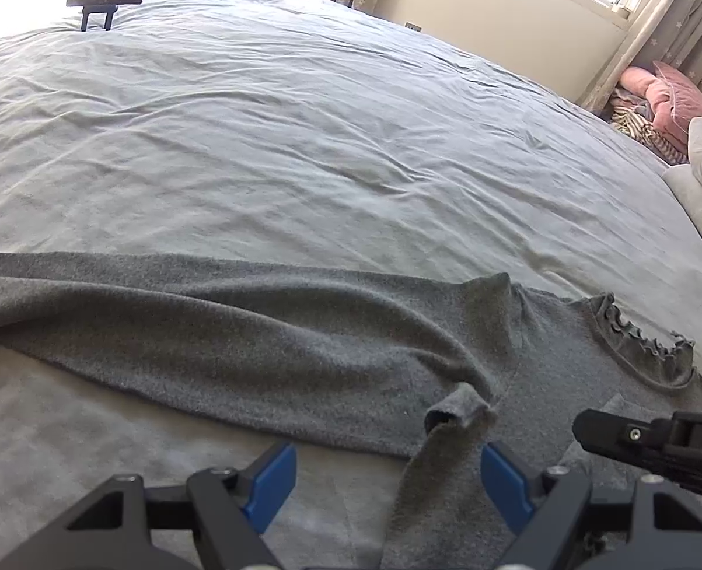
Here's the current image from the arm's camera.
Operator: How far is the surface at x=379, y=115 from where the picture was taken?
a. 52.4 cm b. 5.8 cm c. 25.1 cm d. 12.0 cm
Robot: a. 52.4 cm
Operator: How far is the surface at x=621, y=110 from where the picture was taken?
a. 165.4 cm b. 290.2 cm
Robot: a. 165.4 cm
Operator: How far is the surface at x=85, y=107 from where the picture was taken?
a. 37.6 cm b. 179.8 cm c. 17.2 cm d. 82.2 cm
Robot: a. 37.6 cm
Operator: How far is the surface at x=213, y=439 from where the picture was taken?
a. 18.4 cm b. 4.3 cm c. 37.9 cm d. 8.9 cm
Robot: a. 18.4 cm
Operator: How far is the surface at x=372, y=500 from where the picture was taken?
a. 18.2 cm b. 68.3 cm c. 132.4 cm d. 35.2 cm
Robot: a. 18.2 cm
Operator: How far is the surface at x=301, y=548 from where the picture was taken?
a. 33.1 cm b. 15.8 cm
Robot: b. 15.8 cm
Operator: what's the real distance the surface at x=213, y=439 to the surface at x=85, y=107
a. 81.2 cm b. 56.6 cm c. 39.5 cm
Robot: c. 39.5 cm
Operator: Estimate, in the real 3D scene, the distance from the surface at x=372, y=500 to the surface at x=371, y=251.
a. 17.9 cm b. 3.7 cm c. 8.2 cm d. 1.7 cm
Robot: a. 17.9 cm
